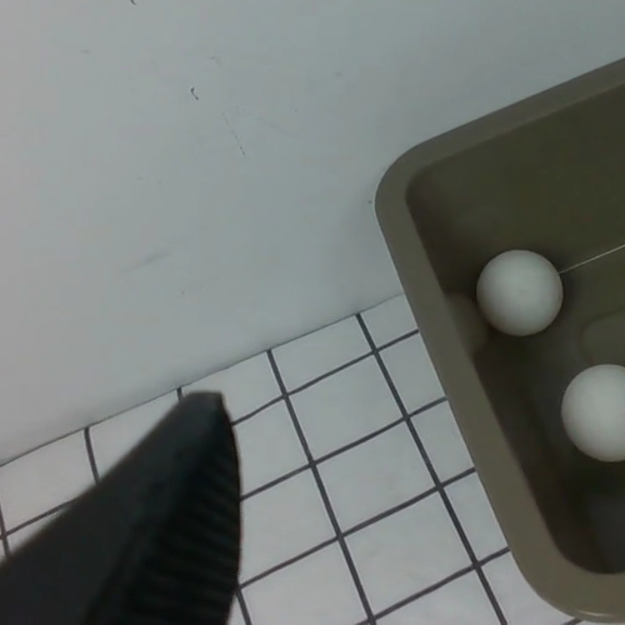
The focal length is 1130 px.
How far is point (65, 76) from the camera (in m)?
0.414
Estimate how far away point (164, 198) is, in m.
0.470
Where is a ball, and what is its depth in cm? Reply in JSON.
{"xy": [610, 404], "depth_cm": 45.1}
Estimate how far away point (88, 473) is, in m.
0.532
